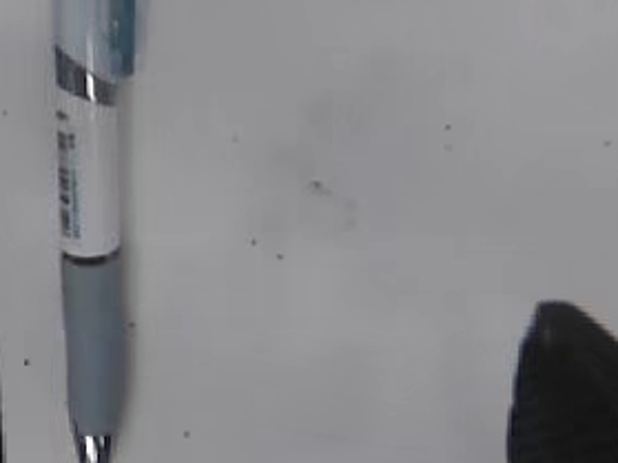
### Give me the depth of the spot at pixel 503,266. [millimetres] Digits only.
228

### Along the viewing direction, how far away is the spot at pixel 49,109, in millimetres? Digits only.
211

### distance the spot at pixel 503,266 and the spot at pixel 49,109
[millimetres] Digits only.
97

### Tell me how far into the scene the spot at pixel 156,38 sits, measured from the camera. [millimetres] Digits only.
205

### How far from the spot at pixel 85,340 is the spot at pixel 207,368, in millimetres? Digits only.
28

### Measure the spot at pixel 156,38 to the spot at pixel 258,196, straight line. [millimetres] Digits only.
38

